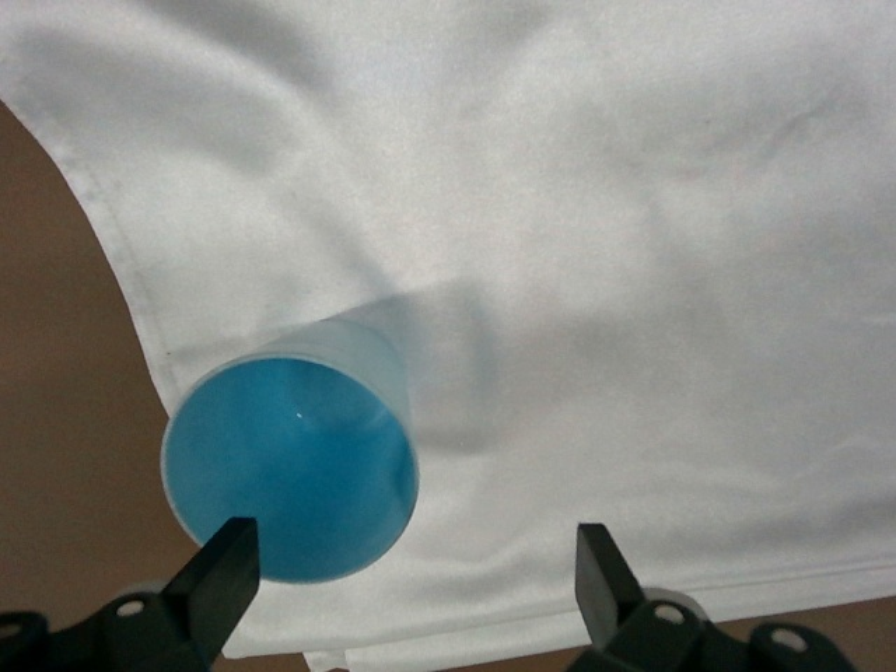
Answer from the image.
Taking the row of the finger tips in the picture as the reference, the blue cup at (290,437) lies above it.
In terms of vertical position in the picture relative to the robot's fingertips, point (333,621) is further down.
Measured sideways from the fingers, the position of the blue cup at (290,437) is 0.059 meters to the left.
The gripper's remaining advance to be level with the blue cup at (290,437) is 0.068 meters.
